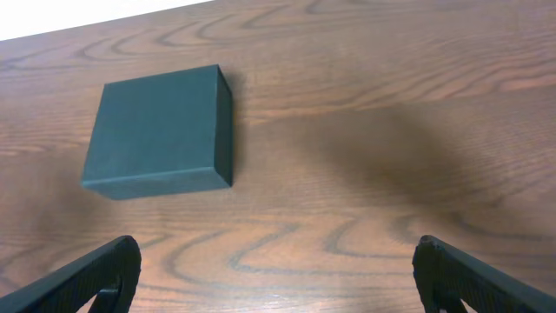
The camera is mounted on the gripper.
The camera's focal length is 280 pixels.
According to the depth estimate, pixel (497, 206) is 0.37 m from the camera.
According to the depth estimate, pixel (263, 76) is 0.53 m from the camera.
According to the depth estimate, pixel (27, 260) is 0.45 m from the camera.
